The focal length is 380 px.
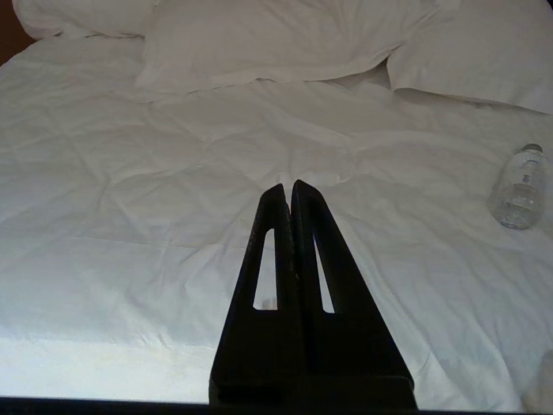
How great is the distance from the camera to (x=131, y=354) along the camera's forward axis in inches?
18.72

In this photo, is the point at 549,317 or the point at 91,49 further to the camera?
the point at 91,49

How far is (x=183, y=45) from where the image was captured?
2.969ft

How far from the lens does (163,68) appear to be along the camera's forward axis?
0.915 m

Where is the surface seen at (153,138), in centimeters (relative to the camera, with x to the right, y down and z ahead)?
(-25.7, -14.3, 77.0)

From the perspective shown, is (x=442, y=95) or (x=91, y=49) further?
(x=91, y=49)

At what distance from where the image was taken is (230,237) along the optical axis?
1.853 feet

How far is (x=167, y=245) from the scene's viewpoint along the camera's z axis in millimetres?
557

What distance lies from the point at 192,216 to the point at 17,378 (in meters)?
0.334

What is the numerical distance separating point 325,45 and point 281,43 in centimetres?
10.5

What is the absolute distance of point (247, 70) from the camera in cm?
92.6

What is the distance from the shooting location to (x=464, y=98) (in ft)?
2.780

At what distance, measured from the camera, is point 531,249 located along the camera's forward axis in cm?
56.6

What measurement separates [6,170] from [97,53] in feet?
1.767

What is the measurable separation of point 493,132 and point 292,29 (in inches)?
19.71

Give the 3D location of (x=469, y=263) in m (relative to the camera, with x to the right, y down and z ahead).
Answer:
(0.275, 0.080, 0.546)

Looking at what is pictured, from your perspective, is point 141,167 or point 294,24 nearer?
point 141,167

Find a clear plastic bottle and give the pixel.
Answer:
(518, 187)
